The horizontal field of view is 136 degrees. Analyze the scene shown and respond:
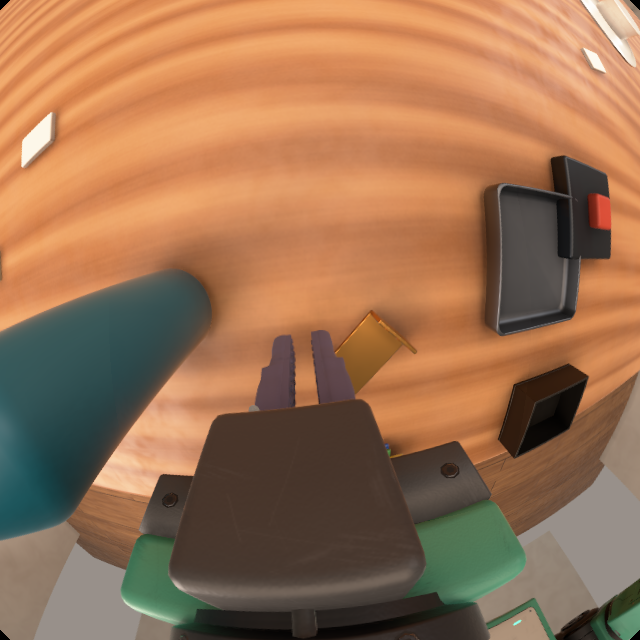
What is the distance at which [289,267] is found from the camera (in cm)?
17.7

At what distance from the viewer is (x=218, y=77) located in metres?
0.129

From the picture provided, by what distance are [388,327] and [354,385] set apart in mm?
62

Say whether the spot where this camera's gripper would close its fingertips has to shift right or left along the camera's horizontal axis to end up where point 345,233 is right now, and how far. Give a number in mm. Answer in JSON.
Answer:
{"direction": "right", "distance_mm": 28}

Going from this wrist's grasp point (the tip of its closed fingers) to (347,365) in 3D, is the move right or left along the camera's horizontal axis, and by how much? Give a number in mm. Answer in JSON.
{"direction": "right", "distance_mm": 31}

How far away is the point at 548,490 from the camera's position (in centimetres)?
172.3

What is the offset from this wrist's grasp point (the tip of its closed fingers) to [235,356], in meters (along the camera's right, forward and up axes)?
(-0.053, 0.027, -0.012)

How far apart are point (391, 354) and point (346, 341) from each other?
3.7 cm

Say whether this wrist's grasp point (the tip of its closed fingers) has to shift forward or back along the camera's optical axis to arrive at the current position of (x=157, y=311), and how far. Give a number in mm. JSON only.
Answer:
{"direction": "back", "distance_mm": 57}

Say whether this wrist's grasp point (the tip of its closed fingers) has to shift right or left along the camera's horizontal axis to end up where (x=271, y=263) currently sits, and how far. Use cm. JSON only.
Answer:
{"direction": "left", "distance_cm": 2.2}

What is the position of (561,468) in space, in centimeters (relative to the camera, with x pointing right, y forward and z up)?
(241.4, 160.6, -148.4)

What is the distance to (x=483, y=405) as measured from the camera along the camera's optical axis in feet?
0.752

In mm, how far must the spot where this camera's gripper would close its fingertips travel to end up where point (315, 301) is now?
35

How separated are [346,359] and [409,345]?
4.9 cm

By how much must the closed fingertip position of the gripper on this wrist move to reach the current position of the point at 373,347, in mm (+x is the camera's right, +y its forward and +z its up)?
(51, 29, -5)

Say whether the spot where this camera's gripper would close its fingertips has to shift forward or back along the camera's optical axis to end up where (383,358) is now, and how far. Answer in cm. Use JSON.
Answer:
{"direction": "forward", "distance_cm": 3.2}

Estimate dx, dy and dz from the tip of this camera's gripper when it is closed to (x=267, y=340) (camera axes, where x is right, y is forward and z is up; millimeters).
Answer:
(-27, 24, 1)

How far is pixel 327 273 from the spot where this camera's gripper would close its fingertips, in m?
0.051

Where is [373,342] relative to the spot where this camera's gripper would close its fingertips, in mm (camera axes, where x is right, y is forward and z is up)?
(50, 27, -1)

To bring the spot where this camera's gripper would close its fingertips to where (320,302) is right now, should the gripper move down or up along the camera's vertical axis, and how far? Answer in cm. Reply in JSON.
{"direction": "up", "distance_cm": 2.8}
